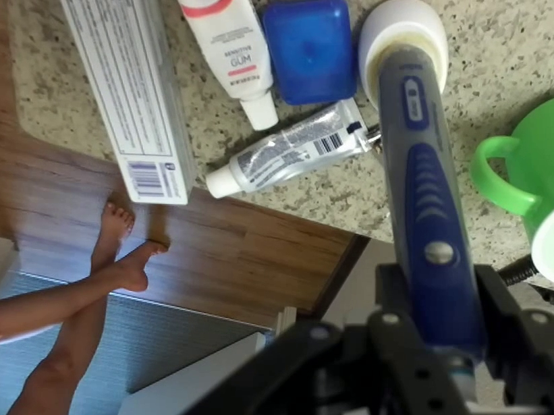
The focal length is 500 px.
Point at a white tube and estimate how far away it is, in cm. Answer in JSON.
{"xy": [220, 17], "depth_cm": 24.2}
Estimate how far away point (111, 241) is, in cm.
161.1
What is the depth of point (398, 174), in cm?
18.2
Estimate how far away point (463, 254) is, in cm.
15.7
